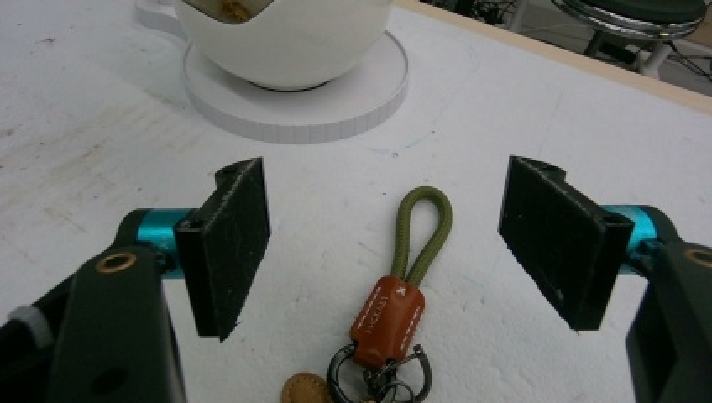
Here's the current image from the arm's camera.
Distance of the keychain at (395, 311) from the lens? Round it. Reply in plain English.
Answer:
By my estimate, the keychain at (395, 311) is 6in from the camera.
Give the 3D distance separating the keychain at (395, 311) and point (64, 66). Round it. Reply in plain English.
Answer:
The real-world distance between the keychain at (395, 311) and point (64, 66) is approximately 12in.
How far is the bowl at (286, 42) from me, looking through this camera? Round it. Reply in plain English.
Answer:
From where the picture was taken, the bowl at (286, 42) is about 8in away.
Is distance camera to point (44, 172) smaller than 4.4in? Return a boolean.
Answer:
false
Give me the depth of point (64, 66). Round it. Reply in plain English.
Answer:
Point (64, 66) lies at roughly 11in from the camera.
